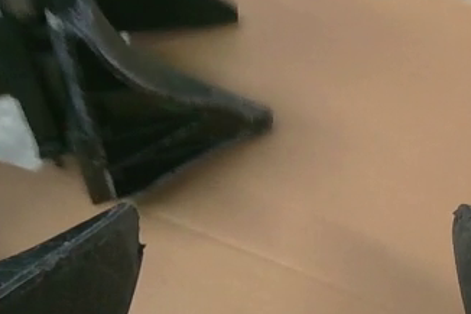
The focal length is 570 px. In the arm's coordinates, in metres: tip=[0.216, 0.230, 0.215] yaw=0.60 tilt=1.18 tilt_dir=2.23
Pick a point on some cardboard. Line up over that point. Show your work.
Cardboard: pixel (299, 303)
Where the gripper would land: (342, 267)
Gap right in the picture ≈ -0.021 m
Gap up in the picture ≈ -0.017 m
Picture right, in the arm's axes = (cos(yaw), sin(yaw)) = (cos(0.60), sin(0.60)) = (0.825, 0.565)
Picture up, in the arm's axes = (-sin(yaw), cos(yaw)) = (-0.565, 0.825)
Move = gap right × picture right + gap up × picture up = -0.021 × (0.825, 0.565) + (-0.017) × (-0.565, 0.825) = (-0.008, -0.026) m
Target = tip + move = (0.216, 0.230) + (-0.008, -0.026) = (0.208, 0.204) m
Length of the move = √((-0.008)² + (-0.026)²) = 0.027 m
Lined up before moving (within 0.02 m)? 0.027 ≥ 0.02, so no
